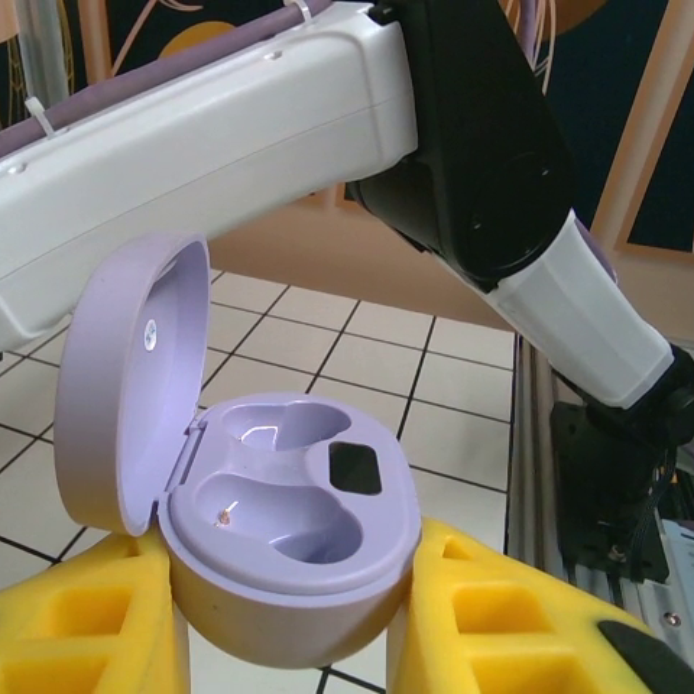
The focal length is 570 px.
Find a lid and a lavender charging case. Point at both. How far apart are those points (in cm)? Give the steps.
Lid: pixel (149, 362), depth ≈ 10.3 cm
Lavender charging case: pixel (281, 498), depth ≈ 8.9 cm
Offset across the image ≈ 3.1 cm
Depth offset = 10.3 - 8.9 = 1.4 cm
Distance = √(offset across the image² + depth offset²) = √(3.1² + 1.4²) = 3.4 cm
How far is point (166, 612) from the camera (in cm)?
6.8
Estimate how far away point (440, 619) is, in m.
0.063
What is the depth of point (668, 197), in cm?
64.2
